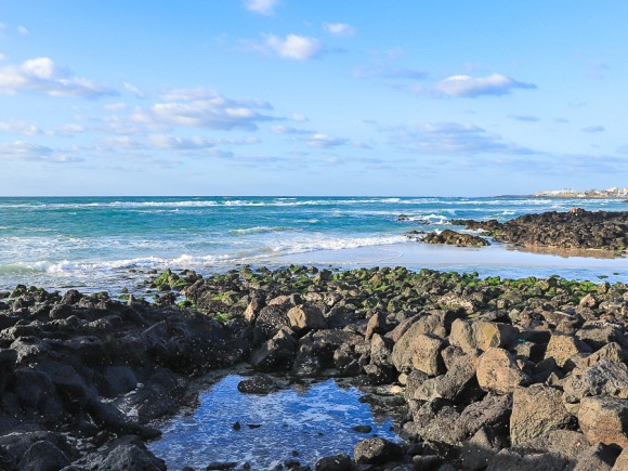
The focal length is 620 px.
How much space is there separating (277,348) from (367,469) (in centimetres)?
551

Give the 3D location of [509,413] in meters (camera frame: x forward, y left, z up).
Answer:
(8.64, -2.75, -2.50)

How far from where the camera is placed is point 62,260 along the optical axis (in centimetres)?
3129

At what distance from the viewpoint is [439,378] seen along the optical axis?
10354 millimetres

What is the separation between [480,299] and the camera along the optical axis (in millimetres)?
19035

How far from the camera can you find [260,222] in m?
65.7

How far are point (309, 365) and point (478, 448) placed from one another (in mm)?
5380

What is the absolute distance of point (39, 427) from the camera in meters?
8.84

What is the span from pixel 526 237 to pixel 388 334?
3599cm

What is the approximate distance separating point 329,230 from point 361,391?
45.6 metres

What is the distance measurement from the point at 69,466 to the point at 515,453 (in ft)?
17.0

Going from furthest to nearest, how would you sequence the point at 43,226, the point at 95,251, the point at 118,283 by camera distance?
1. the point at 43,226
2. the point at 95,251
3. the point at 118,283

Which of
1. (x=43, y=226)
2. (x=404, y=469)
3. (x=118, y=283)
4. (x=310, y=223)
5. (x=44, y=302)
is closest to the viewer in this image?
(x=404, y=469)

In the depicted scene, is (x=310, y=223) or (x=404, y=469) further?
(x=310, y=223)

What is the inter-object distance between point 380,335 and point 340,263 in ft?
60.5

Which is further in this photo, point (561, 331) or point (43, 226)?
point (43, 226)

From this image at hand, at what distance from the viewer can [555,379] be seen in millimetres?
8942

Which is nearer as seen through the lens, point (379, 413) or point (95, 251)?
point (379, 413)

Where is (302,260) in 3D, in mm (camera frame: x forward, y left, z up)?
(33261, 605, -1365)

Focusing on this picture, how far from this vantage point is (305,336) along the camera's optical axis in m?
14.2

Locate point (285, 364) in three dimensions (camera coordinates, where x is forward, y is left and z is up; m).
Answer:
(13.22, 0.61, -2.78)

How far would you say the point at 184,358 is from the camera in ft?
42.2

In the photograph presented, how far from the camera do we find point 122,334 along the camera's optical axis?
490 inches
